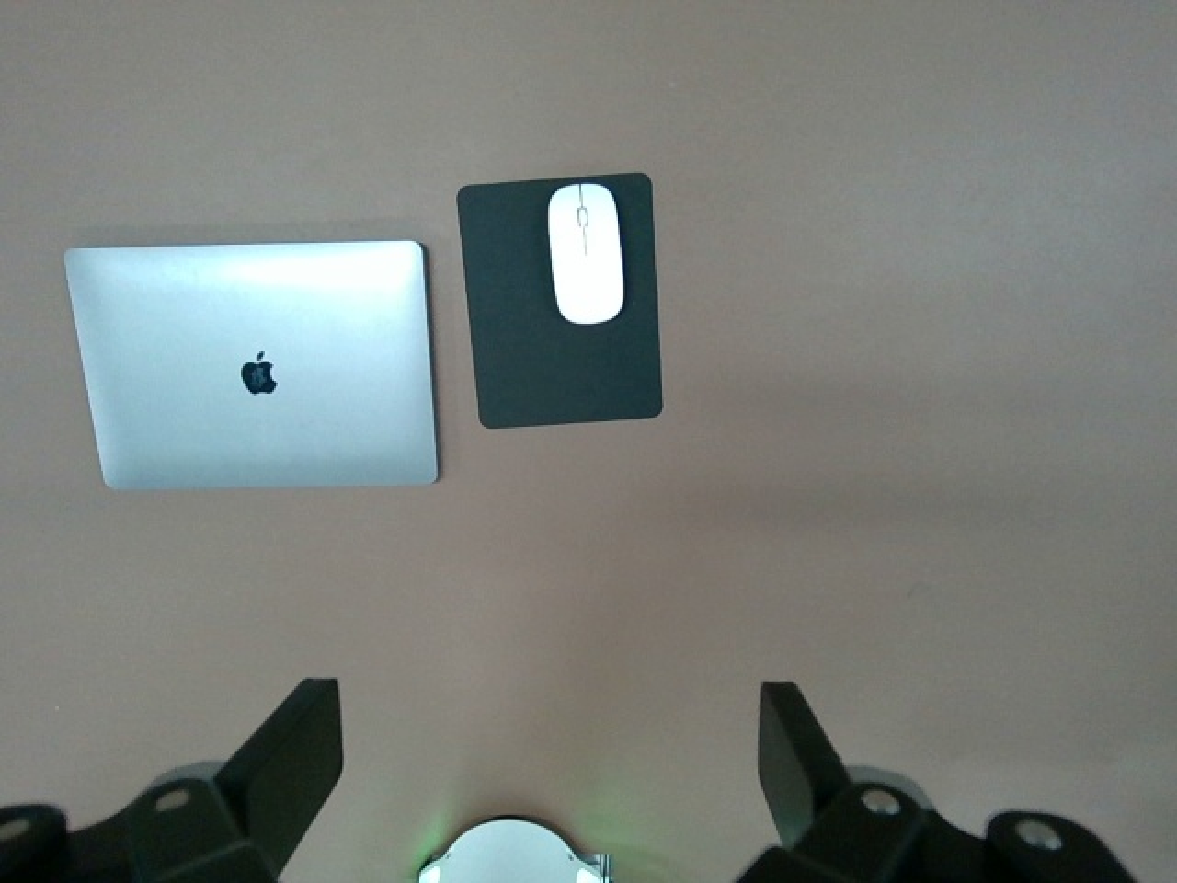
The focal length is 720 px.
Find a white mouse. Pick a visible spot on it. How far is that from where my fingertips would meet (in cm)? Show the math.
Where the fingertips would meet: at (549, 719), depth ~ 16.4 cm
White mouse: at (582, 210), depth ~ 58.7 cm
Forward = object depth - fingertip depth = 58.7 - 16.4 = 42.3 cm
Right of the fingertips ~ 0.0 cm
Down from the fingertips ~ -25.9 cm
Straight-line distance = sqrt(forward**2 + right**2 + down**2) = sqrt(42.3**2 + 0.0**2 + (-25.9)**2) = 49.6 cm
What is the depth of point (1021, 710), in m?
0.71
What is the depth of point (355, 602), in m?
0.68
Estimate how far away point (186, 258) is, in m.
0.60
